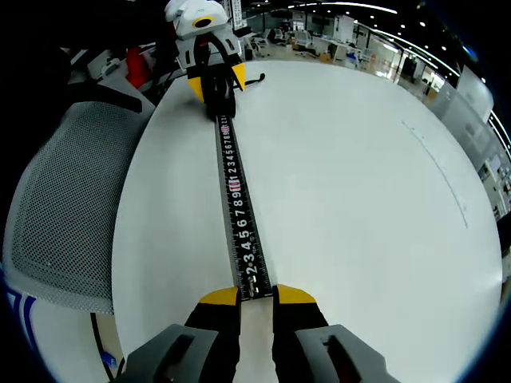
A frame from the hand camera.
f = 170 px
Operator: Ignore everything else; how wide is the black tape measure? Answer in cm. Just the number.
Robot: 2.6
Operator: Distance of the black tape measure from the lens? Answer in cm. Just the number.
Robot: 12.7
